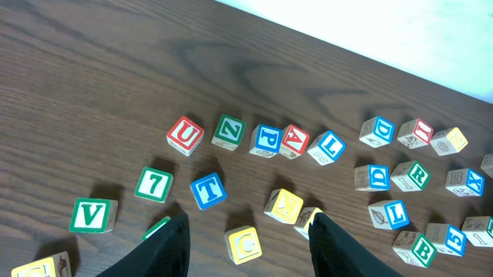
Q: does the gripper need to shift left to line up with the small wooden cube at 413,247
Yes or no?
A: no
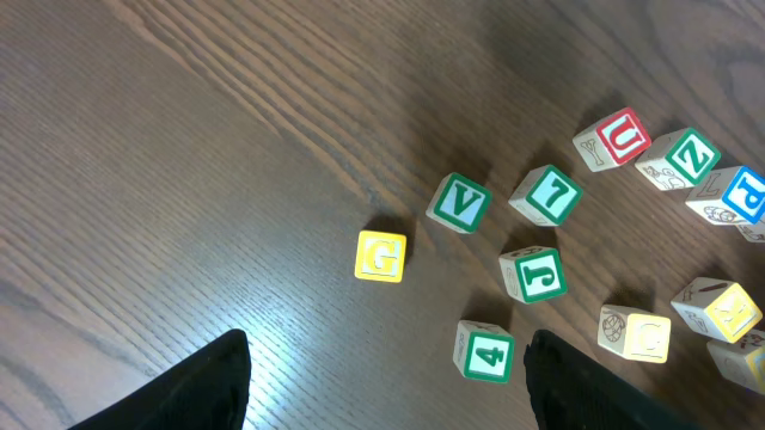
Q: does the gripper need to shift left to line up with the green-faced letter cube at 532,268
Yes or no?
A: no
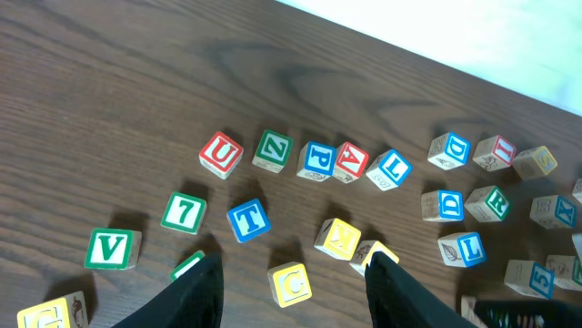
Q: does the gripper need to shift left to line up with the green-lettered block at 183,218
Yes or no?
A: yes
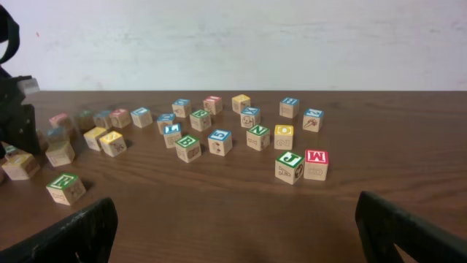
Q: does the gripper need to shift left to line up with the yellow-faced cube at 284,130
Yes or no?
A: no
